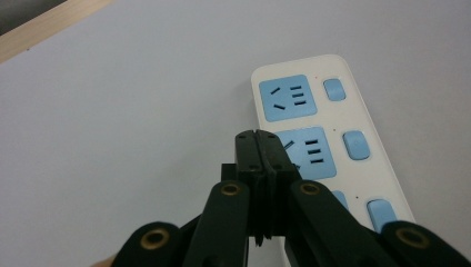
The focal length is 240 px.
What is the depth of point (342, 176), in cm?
13.7
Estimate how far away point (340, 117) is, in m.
0.15
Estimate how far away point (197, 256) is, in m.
0.05
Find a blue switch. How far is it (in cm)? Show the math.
Location: (356, 141)
Opposite edges: (352, 131), (361, 159)
Span in the image = sqrt((361 - 352)^2 + (159 - 131)^2) = 29 px
Actual span: about 1.7 cm
Distance = focal length * actual span / span in the image = 240 * 1.7 / 29 = 14.1 cm
